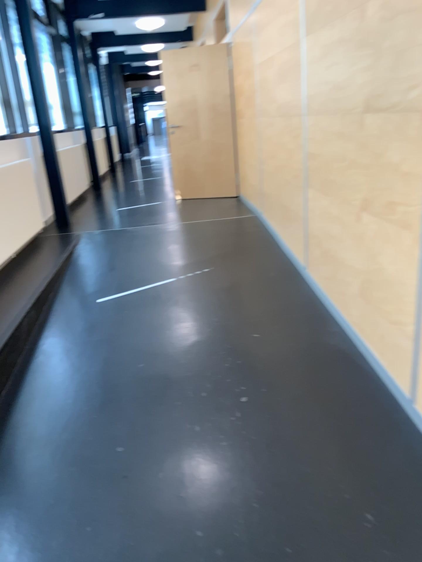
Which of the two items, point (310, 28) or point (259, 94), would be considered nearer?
point (310, 28)

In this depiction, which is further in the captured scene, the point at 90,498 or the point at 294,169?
the point at 294,169

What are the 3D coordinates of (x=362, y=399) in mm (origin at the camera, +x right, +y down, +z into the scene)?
(756, 619, 2303)

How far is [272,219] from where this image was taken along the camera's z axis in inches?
179

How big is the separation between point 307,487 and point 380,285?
3.42ft

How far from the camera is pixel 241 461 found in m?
1.99

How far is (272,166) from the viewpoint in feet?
14.3

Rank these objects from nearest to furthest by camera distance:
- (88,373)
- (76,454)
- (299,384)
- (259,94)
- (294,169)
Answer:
(76,454) < (299,384) < (88,373) < (294,169) < (259,94)

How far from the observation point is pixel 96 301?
354 centimetres

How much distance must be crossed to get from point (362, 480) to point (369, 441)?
235 mm

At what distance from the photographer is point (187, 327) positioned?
309 centimetres

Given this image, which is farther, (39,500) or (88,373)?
(88,373)

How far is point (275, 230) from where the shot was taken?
453cm

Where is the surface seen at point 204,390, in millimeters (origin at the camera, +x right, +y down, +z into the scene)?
(-30, 614, 2457)

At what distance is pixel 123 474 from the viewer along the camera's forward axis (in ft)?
6.46

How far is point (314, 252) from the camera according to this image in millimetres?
3381

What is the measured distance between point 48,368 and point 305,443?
5.06 feet

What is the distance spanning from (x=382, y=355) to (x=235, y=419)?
2.71 feet

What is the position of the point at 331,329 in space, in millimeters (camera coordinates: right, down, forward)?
(769, 344, 2932)

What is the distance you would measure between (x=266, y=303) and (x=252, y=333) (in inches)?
17.2

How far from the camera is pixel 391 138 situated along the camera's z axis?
2072 millimetres

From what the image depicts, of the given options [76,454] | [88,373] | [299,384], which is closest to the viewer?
[76,454]

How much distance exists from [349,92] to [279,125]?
1554 millimetres
